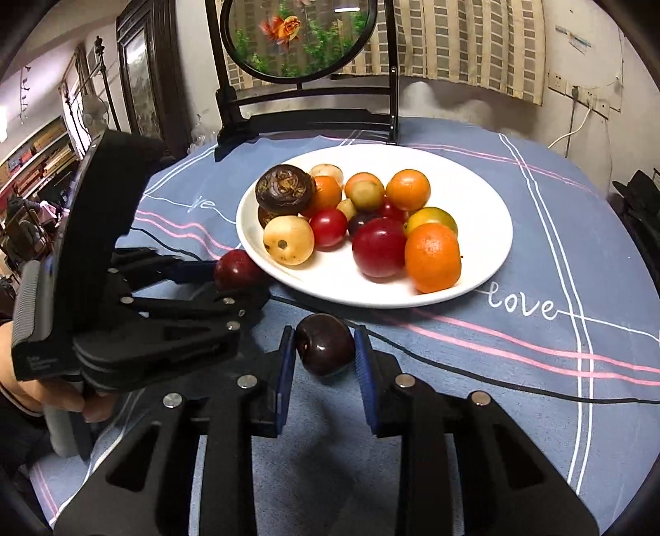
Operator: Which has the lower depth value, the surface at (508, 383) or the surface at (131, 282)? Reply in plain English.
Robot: The closer one is the surface at (508, 383).
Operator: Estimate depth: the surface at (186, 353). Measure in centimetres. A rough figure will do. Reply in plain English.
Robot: Roughly 9 cm.
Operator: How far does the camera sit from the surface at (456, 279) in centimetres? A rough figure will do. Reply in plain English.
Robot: 14 cm.
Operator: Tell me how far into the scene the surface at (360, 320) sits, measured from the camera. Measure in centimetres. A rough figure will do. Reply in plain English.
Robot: Its depth is about 16 cm.
